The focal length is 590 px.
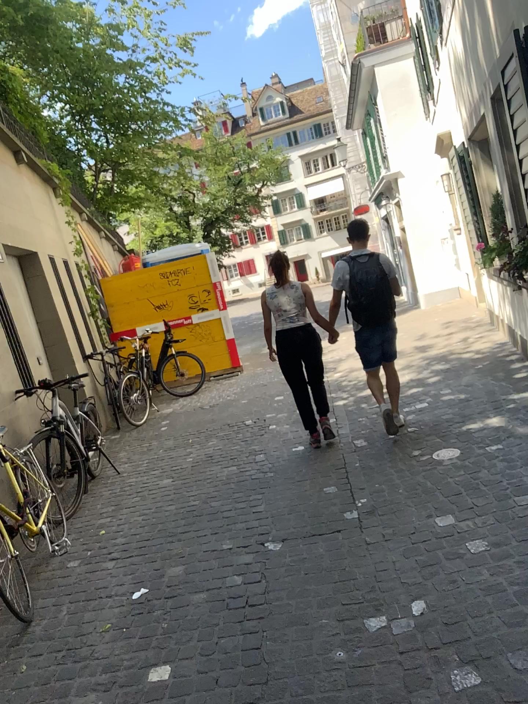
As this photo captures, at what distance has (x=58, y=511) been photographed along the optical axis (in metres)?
4.52

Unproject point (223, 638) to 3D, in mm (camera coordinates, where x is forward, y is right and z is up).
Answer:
(2531, -181, -1235)

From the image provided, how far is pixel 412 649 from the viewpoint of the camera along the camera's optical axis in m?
2.23

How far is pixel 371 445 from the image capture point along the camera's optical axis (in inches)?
184

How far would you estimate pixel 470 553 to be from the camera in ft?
9.05

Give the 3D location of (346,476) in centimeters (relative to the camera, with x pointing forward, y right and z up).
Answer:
(420, 58, -90)

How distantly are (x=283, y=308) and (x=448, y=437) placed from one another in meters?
1.63

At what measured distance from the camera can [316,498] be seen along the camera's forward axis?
12.9 feet

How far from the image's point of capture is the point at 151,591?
308 centimetres

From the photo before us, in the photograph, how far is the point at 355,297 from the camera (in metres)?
4.55

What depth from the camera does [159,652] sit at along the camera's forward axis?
99.3 inches

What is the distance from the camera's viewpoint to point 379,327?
4.69m

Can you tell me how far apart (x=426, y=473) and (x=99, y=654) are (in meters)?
2.25

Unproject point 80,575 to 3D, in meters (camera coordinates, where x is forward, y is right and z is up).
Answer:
(3.48, -1.09, -1.33)

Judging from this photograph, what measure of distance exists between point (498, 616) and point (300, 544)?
1.24 m

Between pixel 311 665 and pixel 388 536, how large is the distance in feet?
3.43
